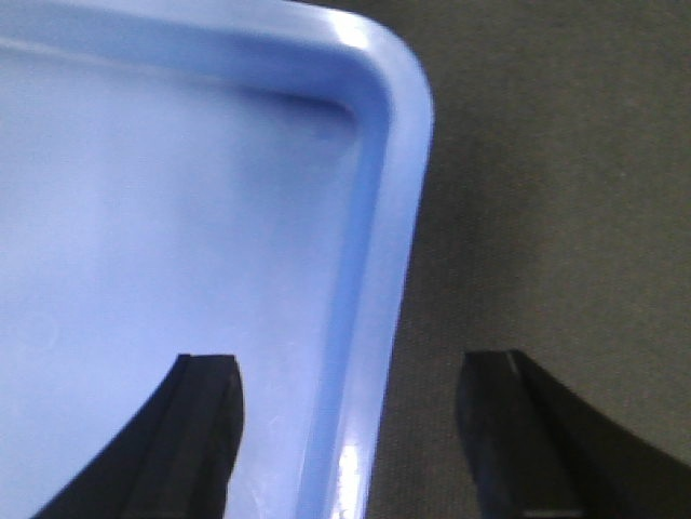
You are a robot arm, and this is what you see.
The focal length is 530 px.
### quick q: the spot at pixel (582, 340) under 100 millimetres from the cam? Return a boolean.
false

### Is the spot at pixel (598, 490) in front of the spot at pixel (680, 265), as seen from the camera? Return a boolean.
true

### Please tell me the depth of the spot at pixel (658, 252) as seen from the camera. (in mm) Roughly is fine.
around 204 millimetres

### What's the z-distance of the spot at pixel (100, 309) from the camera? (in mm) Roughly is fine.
around 215 millimetres

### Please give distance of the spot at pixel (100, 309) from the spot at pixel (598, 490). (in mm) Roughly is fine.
around 196 millimetres

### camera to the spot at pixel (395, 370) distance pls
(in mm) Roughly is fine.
around 209 millimetres

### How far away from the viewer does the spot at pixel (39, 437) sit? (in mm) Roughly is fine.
around 218 millimetres

